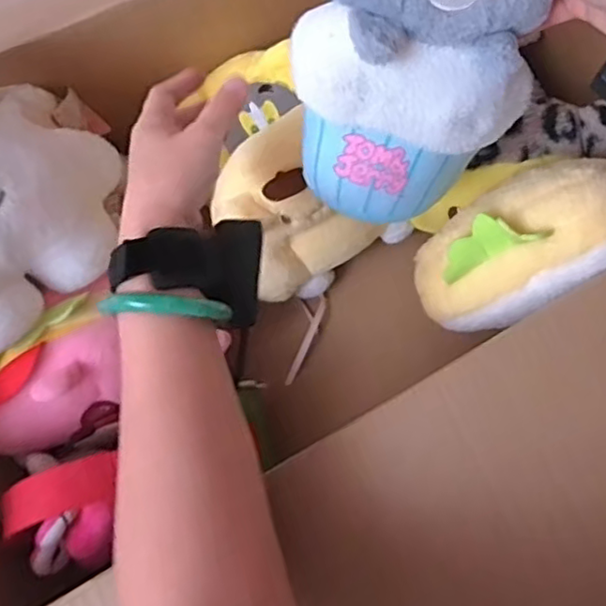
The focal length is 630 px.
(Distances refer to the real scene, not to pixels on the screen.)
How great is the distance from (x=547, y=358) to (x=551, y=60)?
354mm

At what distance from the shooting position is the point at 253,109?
0.634 metres

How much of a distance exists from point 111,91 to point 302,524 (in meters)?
0.481

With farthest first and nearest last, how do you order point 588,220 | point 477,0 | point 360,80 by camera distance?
point 588,220
point 360,80
point 477,0

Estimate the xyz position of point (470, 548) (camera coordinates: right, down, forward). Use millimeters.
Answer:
(104, 145, 405)

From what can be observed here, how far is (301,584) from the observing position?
40.5 centimetres

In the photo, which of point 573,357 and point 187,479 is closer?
point 187,479

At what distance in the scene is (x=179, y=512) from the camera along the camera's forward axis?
353 mm

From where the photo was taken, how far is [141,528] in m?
0.350

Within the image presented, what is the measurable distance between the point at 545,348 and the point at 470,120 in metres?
0.158

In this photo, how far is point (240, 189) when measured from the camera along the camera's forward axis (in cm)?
56.0

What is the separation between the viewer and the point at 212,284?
1.362 feet

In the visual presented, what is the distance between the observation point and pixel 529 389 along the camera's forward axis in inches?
16.00

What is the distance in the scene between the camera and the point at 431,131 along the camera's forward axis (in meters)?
0.368

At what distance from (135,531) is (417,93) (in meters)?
0.268

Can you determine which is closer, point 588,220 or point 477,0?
point 477,0

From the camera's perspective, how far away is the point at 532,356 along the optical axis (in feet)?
1.335

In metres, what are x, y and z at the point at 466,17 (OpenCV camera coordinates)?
(0.091, -0.160, 0.325)

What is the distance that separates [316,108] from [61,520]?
335 mm

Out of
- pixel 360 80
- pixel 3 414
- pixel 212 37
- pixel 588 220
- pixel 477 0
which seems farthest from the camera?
pixel 212 37

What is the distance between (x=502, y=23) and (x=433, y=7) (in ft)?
0.142

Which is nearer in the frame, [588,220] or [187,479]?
[187,479]

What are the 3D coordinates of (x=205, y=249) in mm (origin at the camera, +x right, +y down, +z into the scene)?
(-57, -36, 411)
